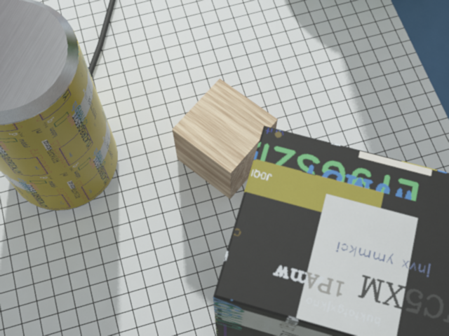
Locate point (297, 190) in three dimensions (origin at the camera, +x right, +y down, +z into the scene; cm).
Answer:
(2.5, 0.8, 22.1)

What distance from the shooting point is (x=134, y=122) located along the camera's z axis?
1.332ft

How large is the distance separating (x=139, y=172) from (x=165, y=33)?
102mm

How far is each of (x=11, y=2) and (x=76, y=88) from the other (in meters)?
0.050

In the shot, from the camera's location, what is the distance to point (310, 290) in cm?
20.8

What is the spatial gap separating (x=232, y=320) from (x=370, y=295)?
0.187 ft

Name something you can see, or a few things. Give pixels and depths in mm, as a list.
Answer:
- block (222, 137): 355 mm

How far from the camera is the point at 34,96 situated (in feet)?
0.901

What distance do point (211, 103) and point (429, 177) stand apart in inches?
6.52

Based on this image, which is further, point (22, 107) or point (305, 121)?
point (305, 121)

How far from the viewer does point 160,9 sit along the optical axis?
439 millimetres

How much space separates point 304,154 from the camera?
227 millimetres

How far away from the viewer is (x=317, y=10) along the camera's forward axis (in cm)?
43.9

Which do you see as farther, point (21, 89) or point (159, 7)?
point (159, 7)

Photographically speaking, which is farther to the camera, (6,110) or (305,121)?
(305,121)

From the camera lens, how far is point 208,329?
0.356 meters

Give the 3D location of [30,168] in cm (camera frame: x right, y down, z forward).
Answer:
(-9.6, 0.0, 31.9)

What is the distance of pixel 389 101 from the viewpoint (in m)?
0.412
